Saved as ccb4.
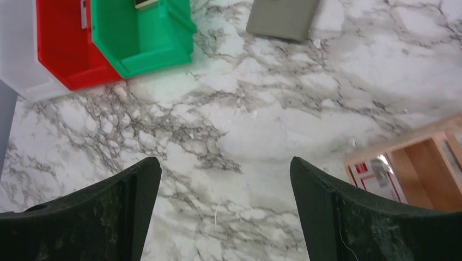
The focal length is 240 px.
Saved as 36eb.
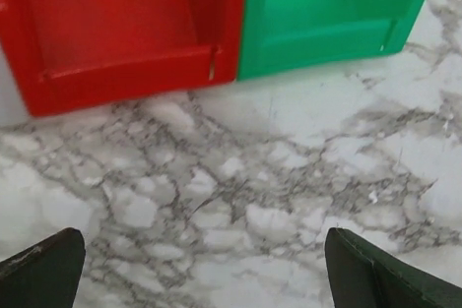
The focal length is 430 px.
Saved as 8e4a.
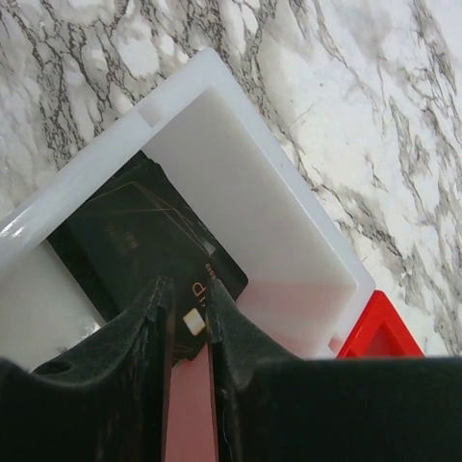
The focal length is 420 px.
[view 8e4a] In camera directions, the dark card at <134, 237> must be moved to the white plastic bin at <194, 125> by 3 centimeters right, 4 centimeters up and 3 centimeters back.
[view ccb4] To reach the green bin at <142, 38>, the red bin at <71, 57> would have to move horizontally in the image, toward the right.
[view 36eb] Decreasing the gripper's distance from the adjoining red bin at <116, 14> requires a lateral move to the left.
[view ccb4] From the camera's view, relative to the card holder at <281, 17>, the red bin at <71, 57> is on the left.
